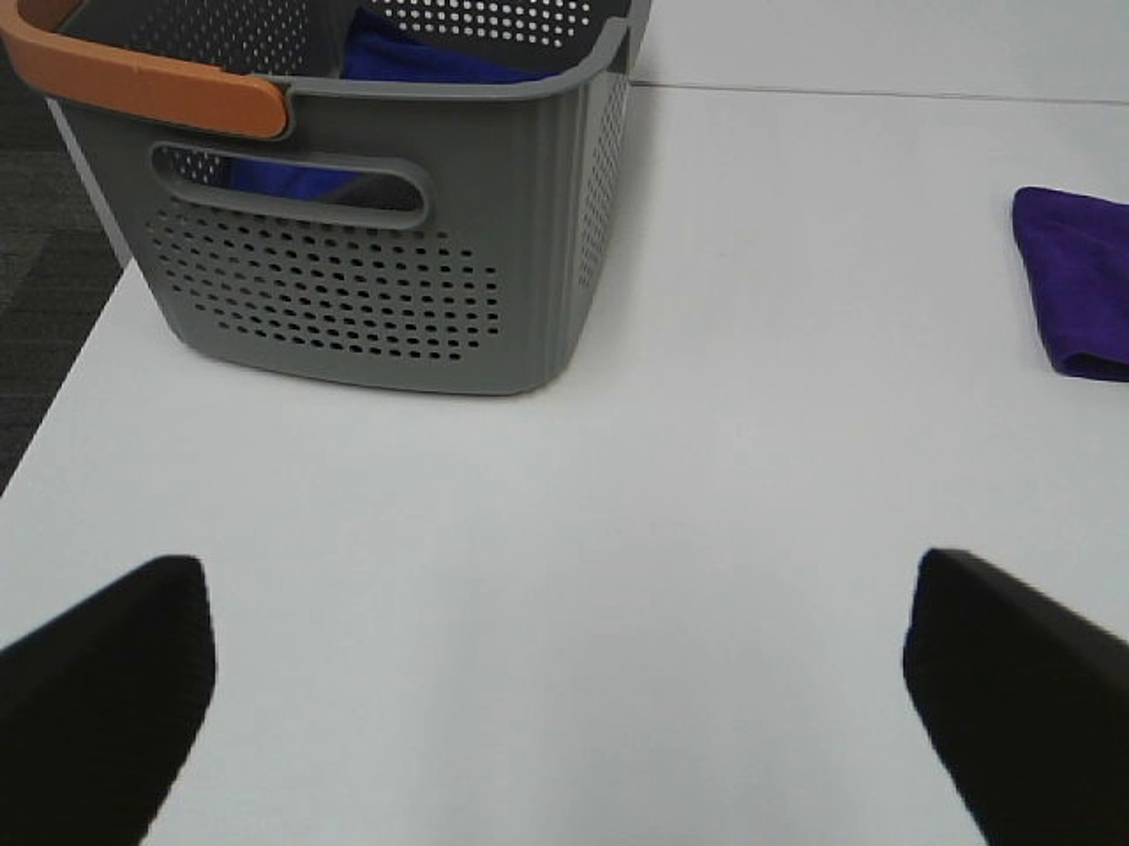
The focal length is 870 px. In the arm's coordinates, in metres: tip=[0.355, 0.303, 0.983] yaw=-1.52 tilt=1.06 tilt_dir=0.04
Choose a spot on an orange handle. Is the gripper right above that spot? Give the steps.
Orange handle: pixel (159, 78)
Going straight down, the gripper lands: below the image
Offset right in the image ≈ -0.146 m
Offset up in the image ≈ 0.245 m
Image right, in the arm's axes = (cos(yaw), sin(yaw)) = (cos(-1.52), sin(-1.52)) = (0.051, -0.999)
Image up, in the arm's axes = (-sin(yaw), cos(yaw)) = (0.999, 0.051)
Move = offset right × image right + offset up × image up = -0.146 × (0.051, -0.999) + 0.245 × (0.999, 0.051) = (0.237, 0.158) m
New position = tip + move = (0.355, 0.303) + (0.237, 0.158) = (0.592, 0.461) m
Distance to move = √(0.237² + 0.158²) = 0.285 m
Lined up (within 0.02 m)? 0.285 ≥ 0.02, so no
